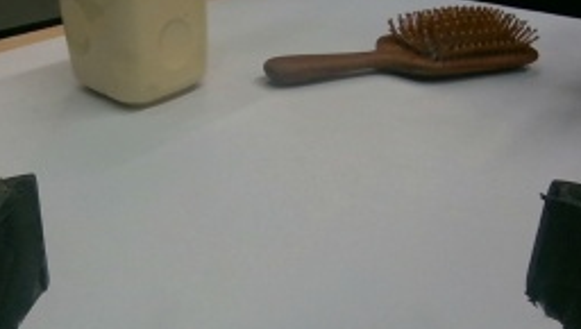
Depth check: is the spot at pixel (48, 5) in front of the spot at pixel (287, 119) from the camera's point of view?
No.
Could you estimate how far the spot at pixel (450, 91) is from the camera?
I'd say 15.6 inches.
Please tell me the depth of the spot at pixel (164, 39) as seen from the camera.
Approximately 12.8 inches.
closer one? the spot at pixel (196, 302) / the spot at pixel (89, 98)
It looks like the spot at pixel (196, 302) is nearer.
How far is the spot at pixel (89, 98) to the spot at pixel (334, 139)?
They're about 7.1 inches apart.
